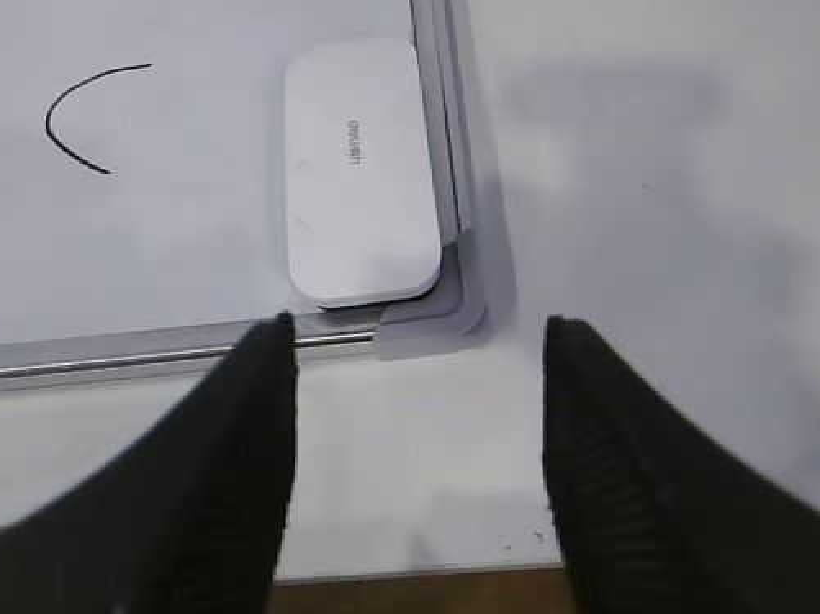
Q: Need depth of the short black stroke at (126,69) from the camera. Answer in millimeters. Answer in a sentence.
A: In camera coordinates, the short black stroke at (126,69) has a depth of 417 millimeters.
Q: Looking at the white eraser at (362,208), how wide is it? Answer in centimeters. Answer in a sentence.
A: The span of the white eraser at (362,208) from edge to edge is 6.0 centimeters.
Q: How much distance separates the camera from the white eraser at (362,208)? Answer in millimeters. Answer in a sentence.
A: The white eraser at (362,208) lies at roughly 329 millimeters from the camera.
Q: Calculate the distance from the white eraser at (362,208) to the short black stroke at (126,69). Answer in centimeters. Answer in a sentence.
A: The distance of the white eraser at (362,208) from the short black stroke at (126,69) is about 17.1 centimeters.
